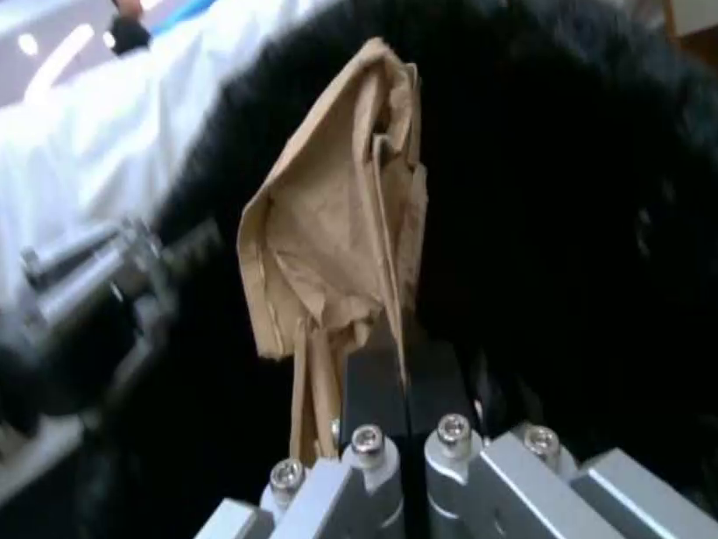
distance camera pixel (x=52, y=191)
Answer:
0.431 m, roughly.
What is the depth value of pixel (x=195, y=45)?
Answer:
It's roughly 0.478 m from the lens.
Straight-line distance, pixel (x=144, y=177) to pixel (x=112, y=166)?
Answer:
My estimate is 0.031 m.
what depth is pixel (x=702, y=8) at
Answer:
Close to 0.532 m.
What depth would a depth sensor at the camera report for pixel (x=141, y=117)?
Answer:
0.450 m, roughly.
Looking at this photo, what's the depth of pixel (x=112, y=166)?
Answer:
Roughly 0.439 m.
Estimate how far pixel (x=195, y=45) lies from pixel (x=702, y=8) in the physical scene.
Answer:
Just about 0.631 m.
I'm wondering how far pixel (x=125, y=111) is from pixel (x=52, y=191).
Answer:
Roughly 0.092 m.
